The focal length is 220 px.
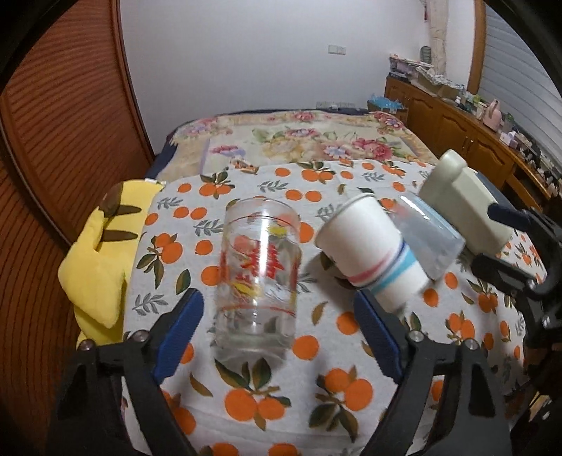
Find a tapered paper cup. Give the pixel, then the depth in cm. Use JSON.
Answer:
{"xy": [369, 252], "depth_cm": 14.7}

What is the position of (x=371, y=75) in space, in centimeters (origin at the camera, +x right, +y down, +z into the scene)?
(93.8, -160.7, 162.4)

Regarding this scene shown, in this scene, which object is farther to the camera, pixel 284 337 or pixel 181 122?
pixel 181 122

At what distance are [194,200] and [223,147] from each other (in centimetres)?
68.4

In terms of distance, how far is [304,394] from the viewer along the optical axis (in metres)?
0.127

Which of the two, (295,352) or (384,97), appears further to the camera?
(384,97)

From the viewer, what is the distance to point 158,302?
0.171m

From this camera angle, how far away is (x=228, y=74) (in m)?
1.475

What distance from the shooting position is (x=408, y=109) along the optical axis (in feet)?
4.869

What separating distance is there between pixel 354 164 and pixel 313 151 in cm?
57.0

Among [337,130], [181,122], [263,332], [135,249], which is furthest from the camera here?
[181,122]

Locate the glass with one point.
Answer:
[257,273]

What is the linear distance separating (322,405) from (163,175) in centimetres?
78.4

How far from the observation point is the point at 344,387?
12.9cm

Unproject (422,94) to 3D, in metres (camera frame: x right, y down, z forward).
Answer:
(1.218, -1.184, 1.252)

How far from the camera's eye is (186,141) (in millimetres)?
904

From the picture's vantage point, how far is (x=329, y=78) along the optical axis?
64.71 inches

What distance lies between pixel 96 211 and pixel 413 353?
51.1 centimetres

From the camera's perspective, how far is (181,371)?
13.4cm
